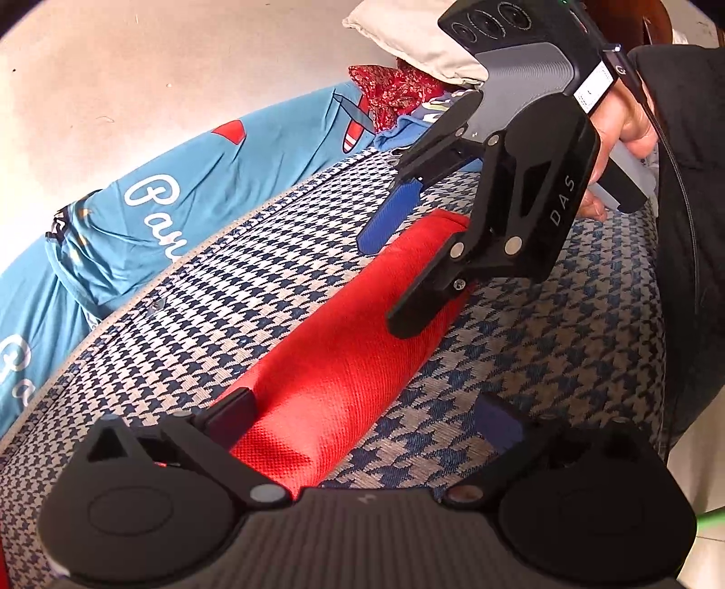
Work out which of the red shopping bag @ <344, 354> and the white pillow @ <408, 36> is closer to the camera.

red shopping bag

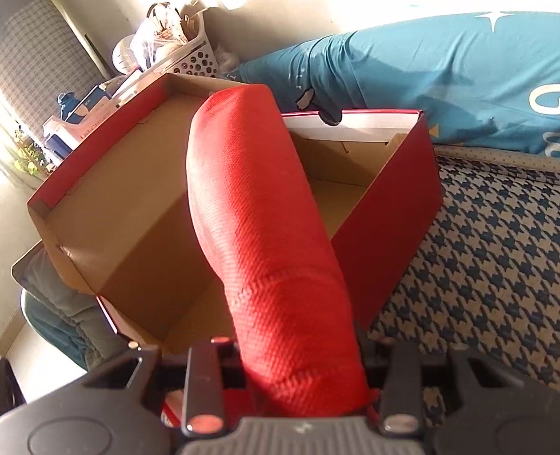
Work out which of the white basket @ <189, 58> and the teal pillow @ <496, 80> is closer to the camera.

teal pillow

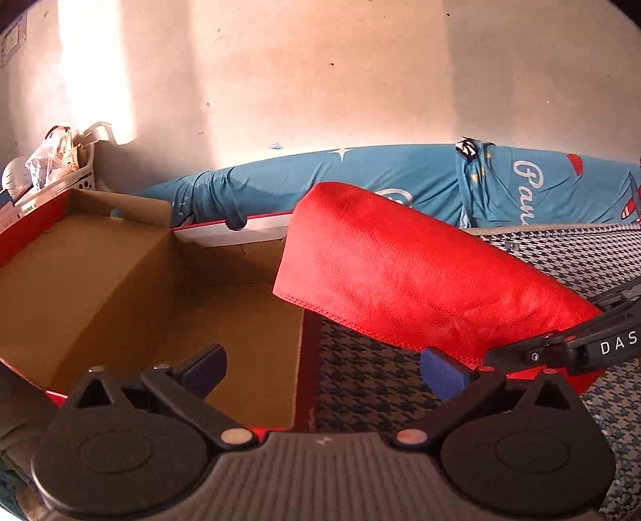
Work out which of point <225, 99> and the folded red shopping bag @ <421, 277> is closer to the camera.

folded red shopping bag @ <421, 277>

